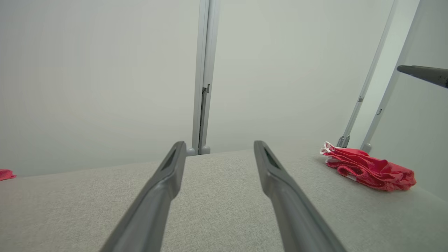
The red garment at column 380, row 174 measures 6 cm across.
Along the camera's viewing axis, the red garment at column 380, row 174 is 33 cm out.
